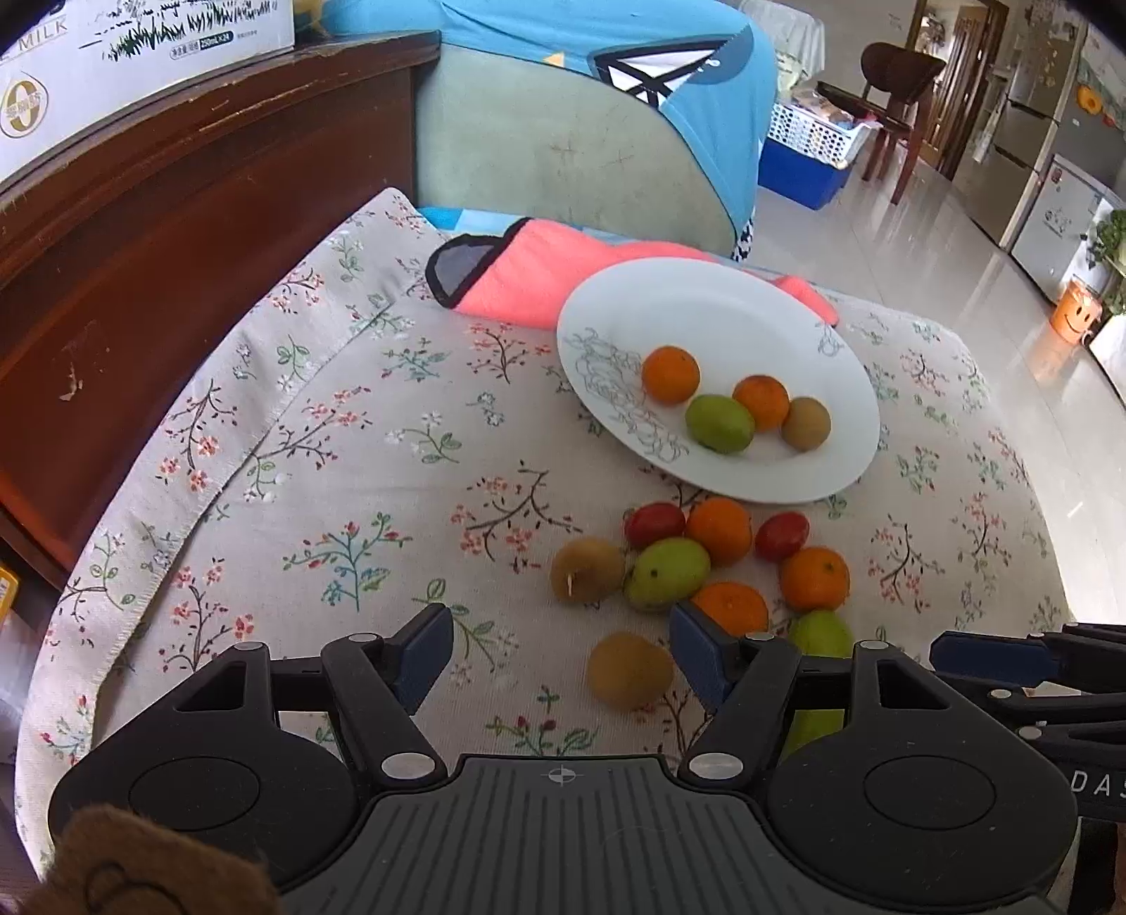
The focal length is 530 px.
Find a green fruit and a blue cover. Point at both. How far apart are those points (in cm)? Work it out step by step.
Green fruit: at (719, 422), depth: about 24.7 cm
Blue cover: at (713, 123), depth: about 34.5 cm
Gap across the image: about 27.2 cm
Depth gap = 34.5 - 24.7 = 9.8 cm
Straight-line distance = sqrt(gap across the image^2 + depth gap^2) = sqrt(27.2^2 + 9.8^2) = 28.9 cm
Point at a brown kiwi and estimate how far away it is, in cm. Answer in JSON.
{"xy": [806, 422], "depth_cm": 25.7}
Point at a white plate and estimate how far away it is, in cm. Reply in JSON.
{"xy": [718, 310], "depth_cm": 33.4}
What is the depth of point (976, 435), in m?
0.319
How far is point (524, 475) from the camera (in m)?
0.246
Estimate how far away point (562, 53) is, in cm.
32.4
